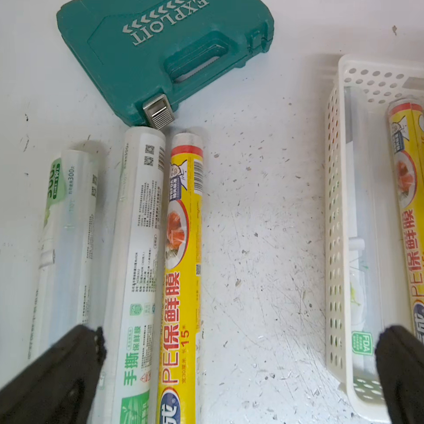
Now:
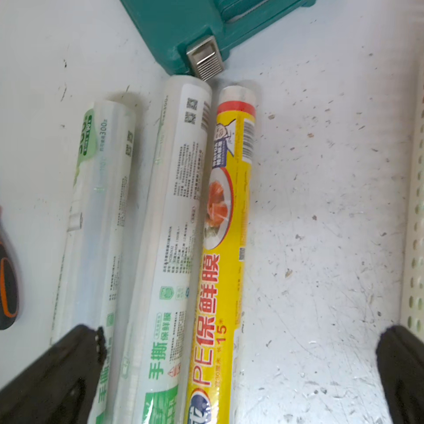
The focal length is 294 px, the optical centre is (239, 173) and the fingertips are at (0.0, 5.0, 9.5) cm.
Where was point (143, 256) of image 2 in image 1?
[113, 280]
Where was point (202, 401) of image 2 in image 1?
[172, 397]
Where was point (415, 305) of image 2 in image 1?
[333, 292]
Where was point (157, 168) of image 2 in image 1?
[121, 204]
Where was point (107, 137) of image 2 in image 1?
[75, 182]
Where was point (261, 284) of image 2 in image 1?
[216, 295]
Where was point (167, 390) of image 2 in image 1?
[140, 394]
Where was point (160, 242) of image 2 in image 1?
[128, 266]
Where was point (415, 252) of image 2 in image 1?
[331, 252]
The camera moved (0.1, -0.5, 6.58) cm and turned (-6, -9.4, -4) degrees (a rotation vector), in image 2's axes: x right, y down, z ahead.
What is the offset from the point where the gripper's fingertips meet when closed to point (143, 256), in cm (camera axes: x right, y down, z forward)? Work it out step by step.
Match in image 1: (113, 280)
Lens distortion: small
Without the rotation = (113, 280) rotated by (6, 9.4, 4) degrees = (164, 235)
Parallax in x = 164 - 143 = 21 px
Pixels from centre = 164 - 239 = -75 px
Depth = (focal length * move right - pixels from centre * move ahead) / parallax = (294 * 0.1 - (-75) * 6.58) / 21 = (29.4 - (-493.5)) / 21 = 522.9 / 21 = 24.9 cm
Right of the camera: about -8.2 cm
Down from the camera: about 6.5 cm
Offset = (right, down, depth) - fingertips = (-8.2, 6.5, 24.9) - (0.0, 5.0, 9.5) = (-8.2, 1.5, 15.4) cm
If I closed now, would that point be between the fingertips? no
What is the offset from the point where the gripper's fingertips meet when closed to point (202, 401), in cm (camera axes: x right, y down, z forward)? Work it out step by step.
Match in image 1: (172, 397)
Lens distortion: small
Without the rotation = (172, 397) rotated by (6, 9.4, 4) degrees = (211, 344)
Parallax in y = 344 - 401 = -57 px
Pixels from centre = 344 - 173 = 171 px
Depth = (focal length * move down - pixels from centre * move ahead) / parallax = (294 * (-0.5) - 171 * 6.58) / (-57) = (-147 - 1125.18) / (-57) = -1272.18 / (-57) = 22.3 cm
Right of the camera: about -2.9 cm
Down from the camera: about 16.2 cm
Offset = (right, down, depth) - fingertips = (-2.9, 16.2, 22.3) - (0.0, 5.0, 9.5) = (-2.9, 11.2, 12.8) cm
If I closed now, would that point be between the fingertips? no
